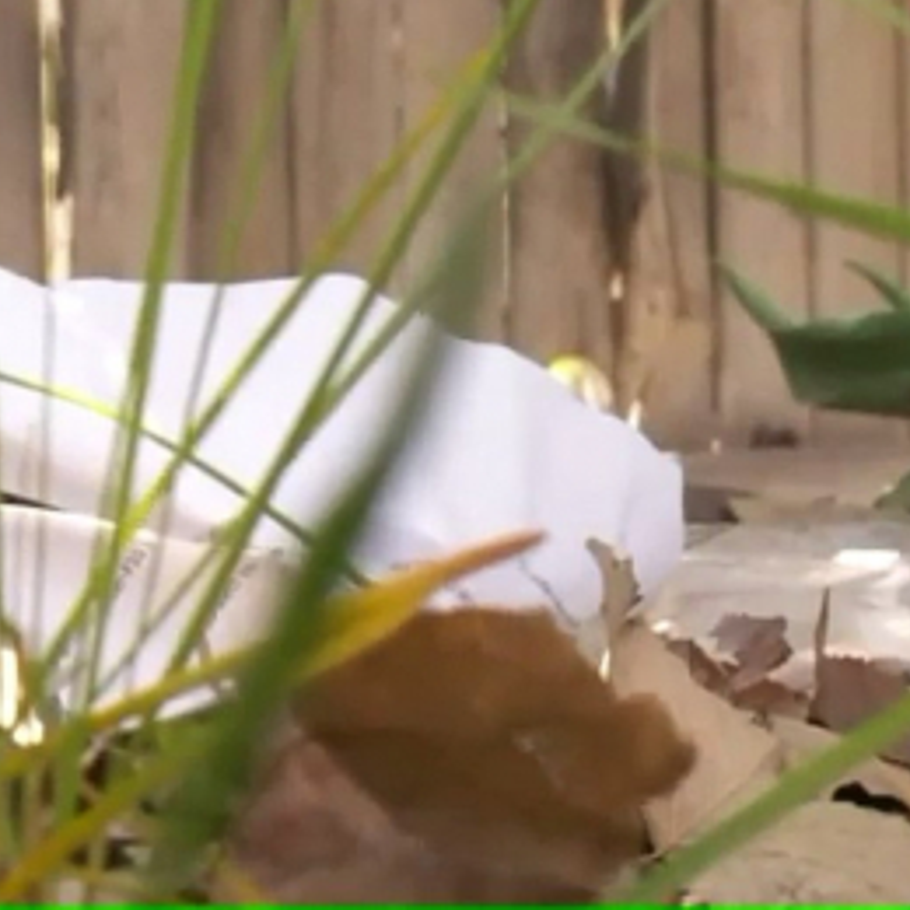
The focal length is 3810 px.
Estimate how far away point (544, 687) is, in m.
0.77
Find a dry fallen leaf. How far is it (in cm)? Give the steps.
Location: (460, 771)
Edges: (236, 824), (673, 729)
Span in the image = √((673 - 236)² + (824 - 729)²) = 447 px
True span ≈ 9.0 cm
Distance from the camera = focal length · true span / span in the image = 3810 · 9.0 / 447 = 76.7 cm
